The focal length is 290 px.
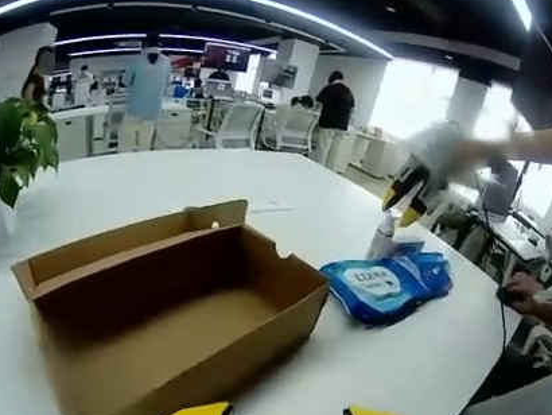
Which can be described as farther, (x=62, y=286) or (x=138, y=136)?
(x=138, y=136)

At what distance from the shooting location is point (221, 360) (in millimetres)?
201

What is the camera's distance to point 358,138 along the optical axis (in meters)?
4.39

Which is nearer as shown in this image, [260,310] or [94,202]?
[260,310]

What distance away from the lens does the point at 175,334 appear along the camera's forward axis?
0.29 metres

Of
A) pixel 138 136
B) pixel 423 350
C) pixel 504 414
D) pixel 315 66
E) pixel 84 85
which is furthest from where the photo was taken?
pixel 315 66

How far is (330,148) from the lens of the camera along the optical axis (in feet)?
12.13

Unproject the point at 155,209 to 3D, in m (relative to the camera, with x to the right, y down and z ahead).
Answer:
(-0.263, -0.006, 0.586)

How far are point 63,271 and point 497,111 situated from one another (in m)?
4.96

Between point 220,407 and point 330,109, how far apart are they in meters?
3.58

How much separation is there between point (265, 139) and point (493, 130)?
11.174 ft

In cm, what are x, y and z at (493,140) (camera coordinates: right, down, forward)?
(35.3, -13.8, 36.6)

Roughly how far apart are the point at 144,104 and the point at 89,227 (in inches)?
91.31

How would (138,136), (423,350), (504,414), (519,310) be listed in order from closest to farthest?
(504,414) → (423,350) → (519,310) → (138,136)

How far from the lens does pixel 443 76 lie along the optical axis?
12.749ft

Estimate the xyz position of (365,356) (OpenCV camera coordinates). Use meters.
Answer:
(0.117, 0.188, 0.316)

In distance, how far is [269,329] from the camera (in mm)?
240

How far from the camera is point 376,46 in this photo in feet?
14.27

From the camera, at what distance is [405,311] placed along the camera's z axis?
411 millimetres

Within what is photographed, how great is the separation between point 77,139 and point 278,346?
3142 mm

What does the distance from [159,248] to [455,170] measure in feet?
1.49

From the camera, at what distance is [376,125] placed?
4.91m

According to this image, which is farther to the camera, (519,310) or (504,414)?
(519,310)
